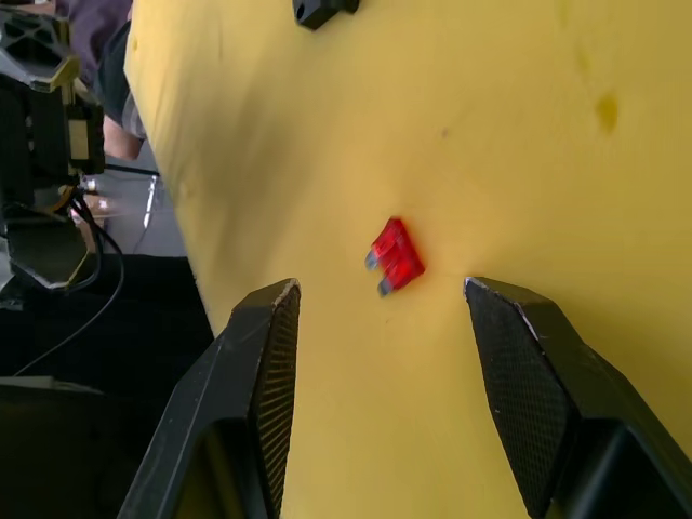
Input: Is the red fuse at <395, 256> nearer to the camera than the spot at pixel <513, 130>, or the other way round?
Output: The spot at pixel <513, 130>, by the look of it.
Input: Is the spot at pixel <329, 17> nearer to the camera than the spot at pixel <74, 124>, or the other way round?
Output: The spot at pixel <329, 17>, by the look of it.
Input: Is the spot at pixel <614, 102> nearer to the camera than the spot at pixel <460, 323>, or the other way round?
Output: The spot at pixel <614, 102>, by the look of it.
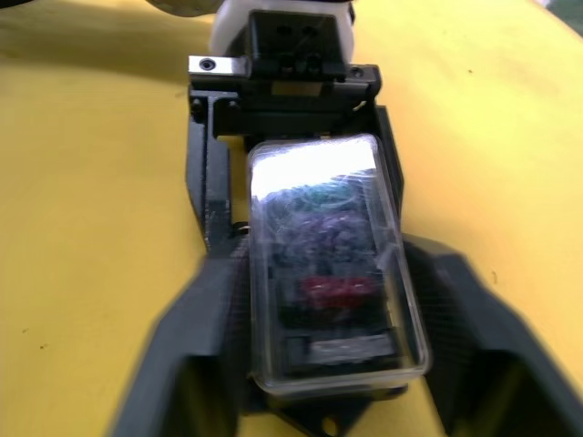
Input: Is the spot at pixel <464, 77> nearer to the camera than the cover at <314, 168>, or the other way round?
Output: The cover at <314, 168>, by the look of it.
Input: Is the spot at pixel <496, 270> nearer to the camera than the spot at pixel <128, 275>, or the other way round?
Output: The spot at pixel <128, 275>, by the look of it.
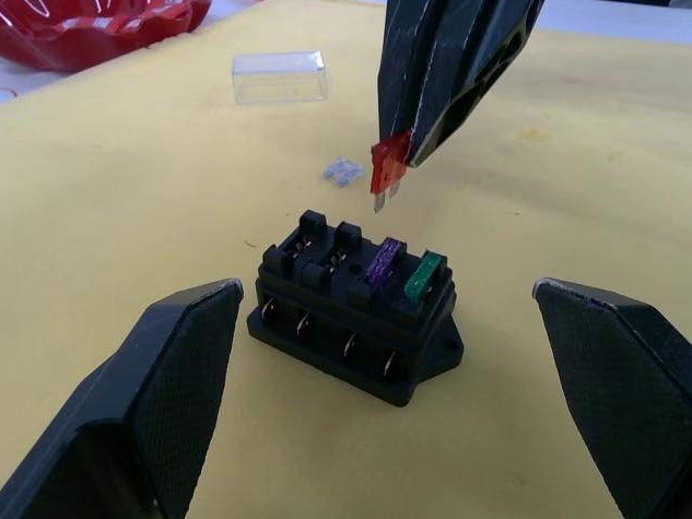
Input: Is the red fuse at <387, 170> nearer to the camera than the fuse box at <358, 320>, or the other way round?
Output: The red fuse, by the look of it.
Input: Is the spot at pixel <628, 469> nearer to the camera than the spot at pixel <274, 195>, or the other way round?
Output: The spot at pixel <628, 469>, by the look of it.
